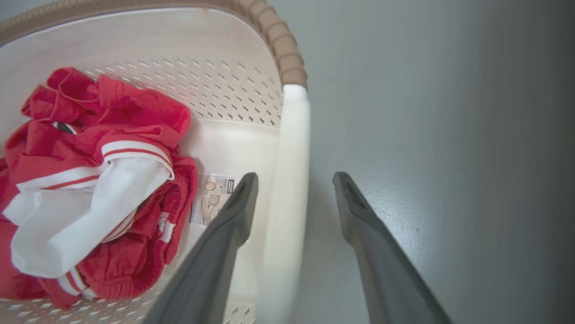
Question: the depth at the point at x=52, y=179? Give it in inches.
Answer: 6.6 in

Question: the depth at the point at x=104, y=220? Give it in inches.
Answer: 6.3 in

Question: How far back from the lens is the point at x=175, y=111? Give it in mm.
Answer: 215 mm

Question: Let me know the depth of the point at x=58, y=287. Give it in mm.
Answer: 165 mm

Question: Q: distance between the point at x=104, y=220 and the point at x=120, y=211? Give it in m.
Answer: 0.012 m

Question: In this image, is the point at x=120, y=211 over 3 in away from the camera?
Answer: yes

